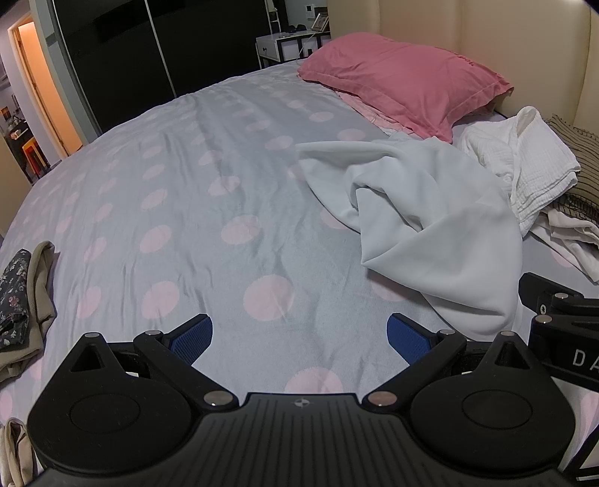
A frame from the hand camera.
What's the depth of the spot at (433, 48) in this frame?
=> 0.618 m.
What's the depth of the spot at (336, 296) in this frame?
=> 0.356 m.
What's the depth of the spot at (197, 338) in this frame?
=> 0.118 m.
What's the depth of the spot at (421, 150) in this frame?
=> 0.377 m.
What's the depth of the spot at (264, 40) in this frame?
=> 1.359 m.
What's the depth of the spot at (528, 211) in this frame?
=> 0.340 m.
